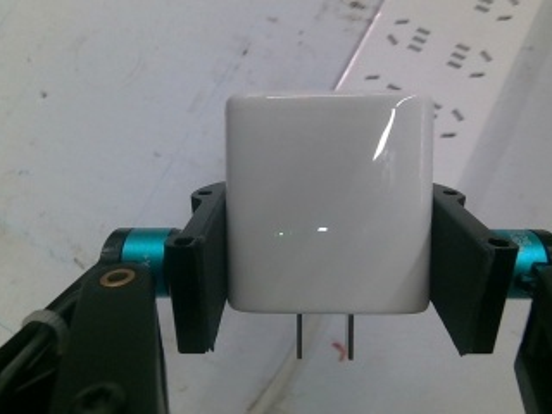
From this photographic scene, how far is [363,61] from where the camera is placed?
0.722 feet

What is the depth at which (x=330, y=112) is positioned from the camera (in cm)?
8.7

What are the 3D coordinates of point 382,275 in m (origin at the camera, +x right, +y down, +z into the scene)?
(0.025, 0.016, 0.089)

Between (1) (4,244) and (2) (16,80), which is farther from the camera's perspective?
(2) (16,80)

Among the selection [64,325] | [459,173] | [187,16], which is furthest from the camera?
[187,16]

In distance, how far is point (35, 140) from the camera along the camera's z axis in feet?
0.86

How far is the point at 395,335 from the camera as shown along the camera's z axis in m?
0.21

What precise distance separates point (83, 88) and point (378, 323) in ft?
0.83

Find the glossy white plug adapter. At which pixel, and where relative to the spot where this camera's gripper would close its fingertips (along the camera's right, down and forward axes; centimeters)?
[326, 202], offset (-0.2, -0.7, -2.4)

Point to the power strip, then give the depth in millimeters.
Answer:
(442, 52), 216 millimeters

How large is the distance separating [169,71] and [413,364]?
24.6cm

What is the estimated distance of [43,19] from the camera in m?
0.29

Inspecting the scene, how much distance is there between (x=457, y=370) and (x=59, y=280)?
24.5 cm

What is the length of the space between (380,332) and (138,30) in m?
0.27

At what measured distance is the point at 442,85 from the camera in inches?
8.33

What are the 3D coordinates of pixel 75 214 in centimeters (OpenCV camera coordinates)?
(-13.1, 0.5, 24.8)

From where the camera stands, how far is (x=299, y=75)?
9.97 inches

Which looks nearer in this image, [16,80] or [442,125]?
[442,125]

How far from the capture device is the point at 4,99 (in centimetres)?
27.4
